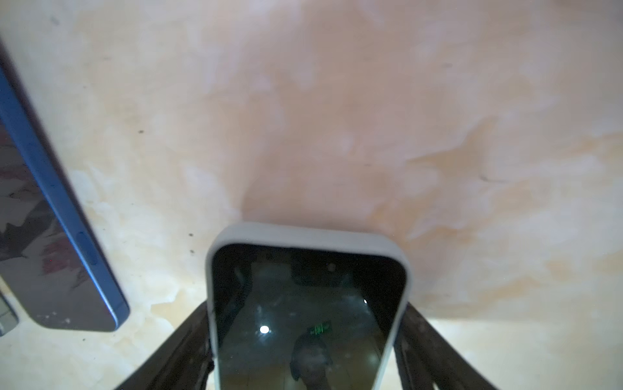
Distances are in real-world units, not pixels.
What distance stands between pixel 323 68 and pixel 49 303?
0.19m

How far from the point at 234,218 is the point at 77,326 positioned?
0.13 metres

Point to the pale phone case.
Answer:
(303, 232)

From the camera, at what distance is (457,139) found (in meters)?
0.07

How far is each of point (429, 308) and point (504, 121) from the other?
7.3cm

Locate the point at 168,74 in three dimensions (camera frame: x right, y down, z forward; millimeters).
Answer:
(-50, -38, 81)

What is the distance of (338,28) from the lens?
2.67 inches

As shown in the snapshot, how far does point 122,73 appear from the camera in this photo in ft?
0.28

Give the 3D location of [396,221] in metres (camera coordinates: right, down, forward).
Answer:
(0.036, 0.013, 0.084)

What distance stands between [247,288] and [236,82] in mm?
69

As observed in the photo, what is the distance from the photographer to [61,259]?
0.11m

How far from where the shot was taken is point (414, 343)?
6.8 cm

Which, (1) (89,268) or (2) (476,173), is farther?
(1) (89,268)

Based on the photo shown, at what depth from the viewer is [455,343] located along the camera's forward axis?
0.10 m

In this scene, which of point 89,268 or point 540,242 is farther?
point 89,268

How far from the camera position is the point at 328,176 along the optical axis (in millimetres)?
83

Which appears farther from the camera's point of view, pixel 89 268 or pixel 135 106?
pixel 89 268

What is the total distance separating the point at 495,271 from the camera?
0.08 meters
